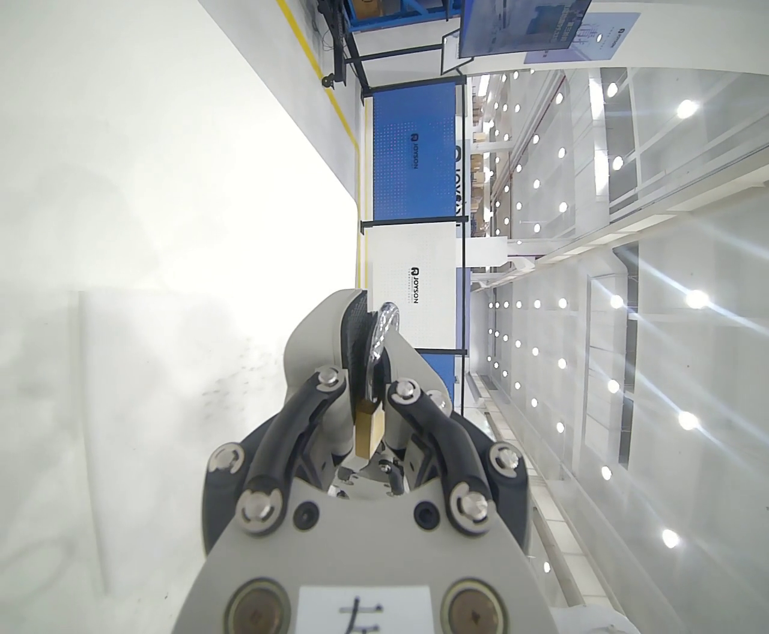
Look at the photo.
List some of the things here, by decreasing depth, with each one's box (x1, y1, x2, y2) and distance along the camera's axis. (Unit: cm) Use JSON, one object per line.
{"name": "ceiling light", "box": [662, 529, 681, 549], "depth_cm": 315.8}
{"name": "blue partition panel", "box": [372, 83, 456, 220], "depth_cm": 278.6}

